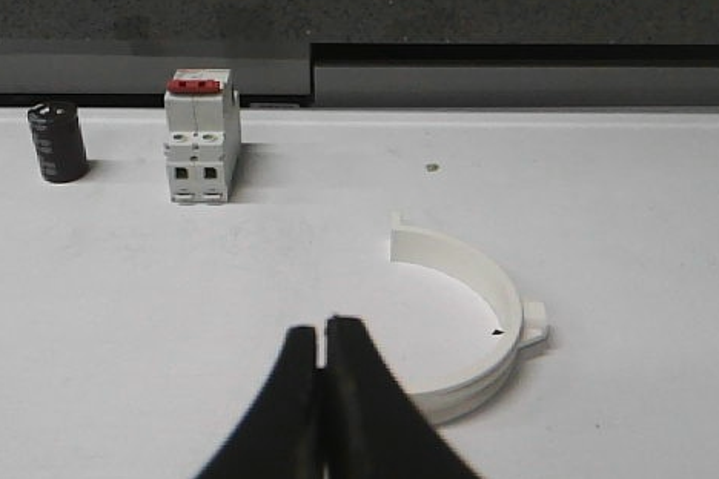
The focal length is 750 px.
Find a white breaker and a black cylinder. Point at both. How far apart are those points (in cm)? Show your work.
White breaker: pixel (203, 145), depth ≈ 44.9 cm
Black cylinder: pixel (56, 131), depth ≈ 47.5 cm
Offset in the image plane ≈ 9.6 cm
Depth offset = 47.5 - 44.9 = 2.6 cm
Distance = sqrt(offset in the image plane^2 + depth offset^2) = sqrt(9.6^2 + 2.6^2) = 9.9 cm
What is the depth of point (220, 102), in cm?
45.1
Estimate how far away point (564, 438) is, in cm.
31.4
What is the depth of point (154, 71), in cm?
57.3
